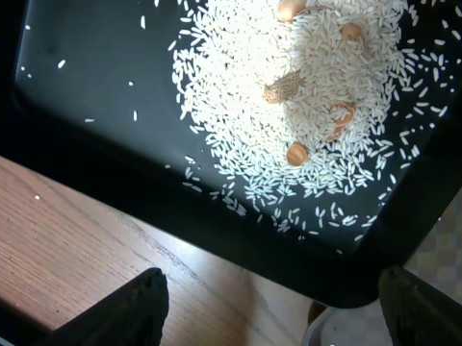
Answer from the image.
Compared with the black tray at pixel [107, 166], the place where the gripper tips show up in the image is lower.
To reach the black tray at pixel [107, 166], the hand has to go left.
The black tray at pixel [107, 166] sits 199 mm from the camera.
